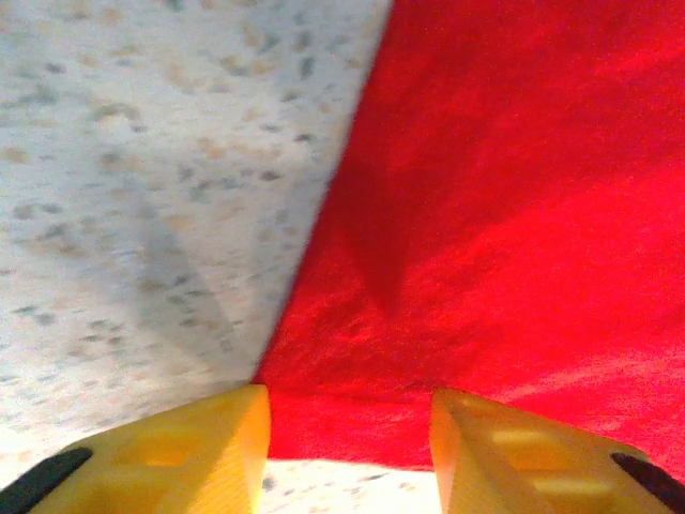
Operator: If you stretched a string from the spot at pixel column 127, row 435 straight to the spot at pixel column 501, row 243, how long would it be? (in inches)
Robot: 3 inches
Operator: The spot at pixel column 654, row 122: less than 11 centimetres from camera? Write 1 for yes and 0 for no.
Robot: 1
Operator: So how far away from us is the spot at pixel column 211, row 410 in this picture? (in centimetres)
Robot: 8 centimetres
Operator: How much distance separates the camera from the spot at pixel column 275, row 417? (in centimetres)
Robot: 10 centimetres
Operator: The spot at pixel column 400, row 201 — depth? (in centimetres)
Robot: 8 centimetres
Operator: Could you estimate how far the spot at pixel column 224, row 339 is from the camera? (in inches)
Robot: 3 inches
